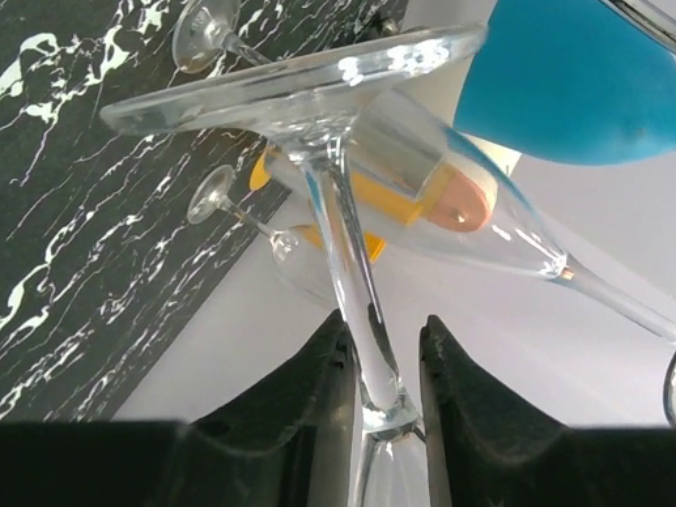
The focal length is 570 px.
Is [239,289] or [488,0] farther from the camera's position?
[239,289]

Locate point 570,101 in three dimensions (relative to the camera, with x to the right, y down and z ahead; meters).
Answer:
(0.101, -0.066, 0.236)

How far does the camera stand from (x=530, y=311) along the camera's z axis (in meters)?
0.90

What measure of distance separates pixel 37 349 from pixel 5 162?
19.9 centimetres

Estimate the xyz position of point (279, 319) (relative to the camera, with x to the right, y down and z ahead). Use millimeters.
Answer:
(-85, 99, 862)

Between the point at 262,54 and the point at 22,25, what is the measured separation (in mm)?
247

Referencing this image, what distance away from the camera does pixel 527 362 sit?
865 mm

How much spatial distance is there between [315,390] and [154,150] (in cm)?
37.7

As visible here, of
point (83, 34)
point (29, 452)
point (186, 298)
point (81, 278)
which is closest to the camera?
point (29, 452)

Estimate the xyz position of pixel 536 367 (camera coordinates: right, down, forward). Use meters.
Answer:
(0.314, 0.180, 0.862)

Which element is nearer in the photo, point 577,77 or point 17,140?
point 577,77

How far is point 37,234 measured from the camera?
0.37 metres

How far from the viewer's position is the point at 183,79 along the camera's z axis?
409mm

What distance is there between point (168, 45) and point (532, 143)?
24.0cm

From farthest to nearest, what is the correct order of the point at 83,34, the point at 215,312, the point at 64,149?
1. the point at 215,312
2. the point at 64,149
3. the point at 83,34

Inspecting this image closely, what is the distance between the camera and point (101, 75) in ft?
1.09

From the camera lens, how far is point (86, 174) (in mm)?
378

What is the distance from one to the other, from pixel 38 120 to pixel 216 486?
31.8cm

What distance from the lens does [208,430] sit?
0.248 ft

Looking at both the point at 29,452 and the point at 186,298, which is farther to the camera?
the point at 186,298

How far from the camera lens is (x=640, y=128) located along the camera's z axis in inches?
9.38

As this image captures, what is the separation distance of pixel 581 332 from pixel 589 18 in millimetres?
754

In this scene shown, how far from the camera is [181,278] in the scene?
647 millimetres
